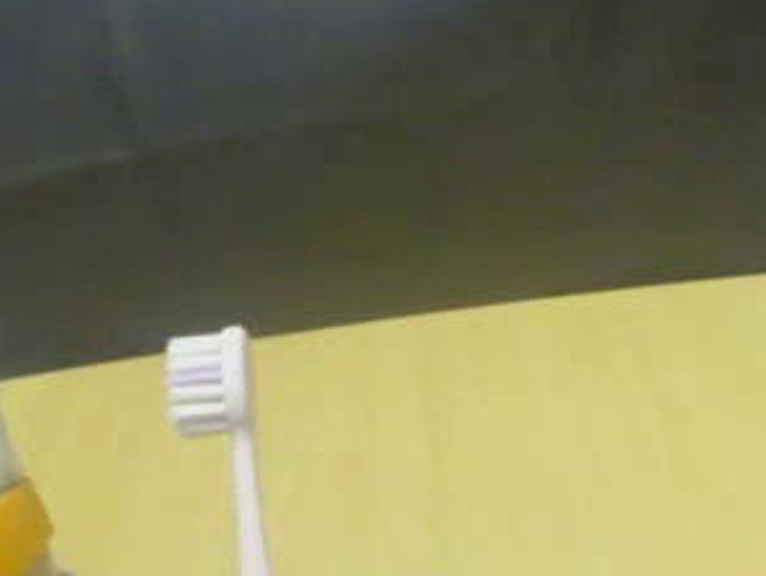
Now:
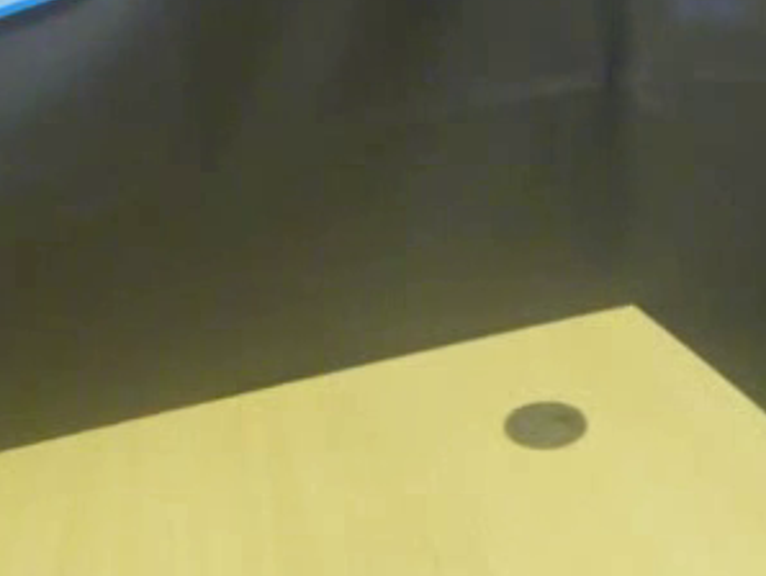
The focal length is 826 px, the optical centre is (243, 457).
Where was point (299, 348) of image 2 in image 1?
[652, 257]
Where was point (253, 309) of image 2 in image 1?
[616, 213]
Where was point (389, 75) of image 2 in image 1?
[765, 8]
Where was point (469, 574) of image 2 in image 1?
out of view
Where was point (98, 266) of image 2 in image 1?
[471, 150]
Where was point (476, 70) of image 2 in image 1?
out of view
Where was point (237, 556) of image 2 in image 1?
[629, 445]
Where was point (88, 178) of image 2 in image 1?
[474, 62]
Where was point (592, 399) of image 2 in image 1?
out of view
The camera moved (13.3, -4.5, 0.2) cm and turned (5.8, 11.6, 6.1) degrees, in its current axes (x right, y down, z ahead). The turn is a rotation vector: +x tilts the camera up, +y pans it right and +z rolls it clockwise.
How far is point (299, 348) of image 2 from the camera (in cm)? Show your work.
In image 1: (652, 257)
Lens distortion: too large to triangulate
Depth by eye ≈ 63.1 cm
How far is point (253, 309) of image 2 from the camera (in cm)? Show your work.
In image 1: (616, 213)
Lens distortion: too large to triangulate
Depth by eye ≈ 61.1 cm
